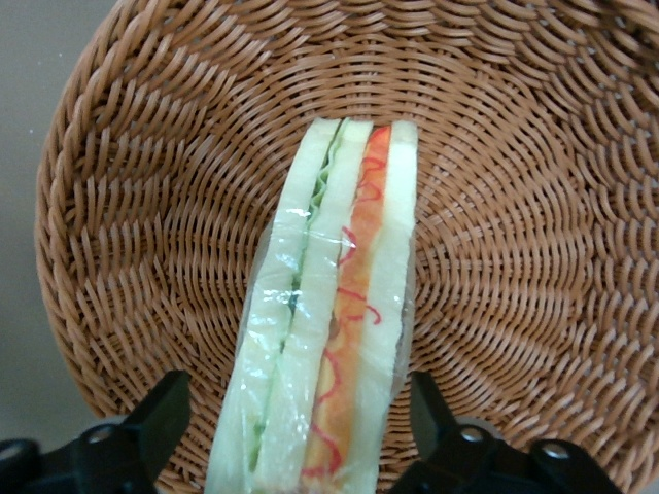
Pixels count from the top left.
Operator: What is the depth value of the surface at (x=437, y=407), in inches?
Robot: 4.8
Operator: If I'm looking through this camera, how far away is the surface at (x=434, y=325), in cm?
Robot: 21.1
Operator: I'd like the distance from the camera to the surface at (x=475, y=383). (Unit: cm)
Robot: 21.7
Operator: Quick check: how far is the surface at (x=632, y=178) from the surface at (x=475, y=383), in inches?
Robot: 4.9
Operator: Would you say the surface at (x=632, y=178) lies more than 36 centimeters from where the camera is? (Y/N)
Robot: N
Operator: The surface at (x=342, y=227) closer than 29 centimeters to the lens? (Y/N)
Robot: Y
